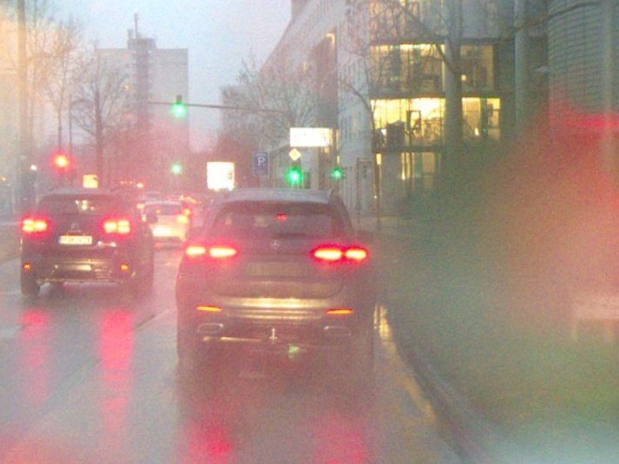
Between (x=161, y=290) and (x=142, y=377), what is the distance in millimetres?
737

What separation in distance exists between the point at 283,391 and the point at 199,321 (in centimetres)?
93

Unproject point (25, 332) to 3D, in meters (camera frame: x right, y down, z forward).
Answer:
(-4.27, 1.44, 21.03)

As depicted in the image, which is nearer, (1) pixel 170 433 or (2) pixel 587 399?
(2) pixel 587 399

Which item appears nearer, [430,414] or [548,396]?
[548,396]

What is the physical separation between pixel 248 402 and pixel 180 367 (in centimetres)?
66

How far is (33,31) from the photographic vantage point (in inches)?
2215

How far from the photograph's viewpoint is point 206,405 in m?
12.3

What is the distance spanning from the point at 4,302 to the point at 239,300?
364 inches

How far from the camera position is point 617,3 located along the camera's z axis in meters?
18.3

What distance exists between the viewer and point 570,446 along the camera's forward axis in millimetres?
7827

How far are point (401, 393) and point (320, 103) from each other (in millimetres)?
54904

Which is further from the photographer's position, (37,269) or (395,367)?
(37,269)

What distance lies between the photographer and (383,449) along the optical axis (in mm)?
12243

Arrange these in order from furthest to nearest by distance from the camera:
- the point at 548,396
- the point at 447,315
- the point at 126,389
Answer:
the point at 447,315
the point at 126,389
the point at 548,396

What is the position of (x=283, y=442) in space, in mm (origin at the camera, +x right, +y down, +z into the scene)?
(-225, 1726, 12202)

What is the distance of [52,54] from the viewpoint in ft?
184

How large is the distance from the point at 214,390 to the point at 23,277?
9.33 meters

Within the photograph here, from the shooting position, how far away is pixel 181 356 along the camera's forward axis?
1221 cm

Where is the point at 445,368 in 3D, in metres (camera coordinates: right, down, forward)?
(1.16, 1.11, 12.24)

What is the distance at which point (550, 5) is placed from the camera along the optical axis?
18.2m

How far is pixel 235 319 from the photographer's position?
12273mm

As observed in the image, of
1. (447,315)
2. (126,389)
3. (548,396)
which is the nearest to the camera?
(548,396)
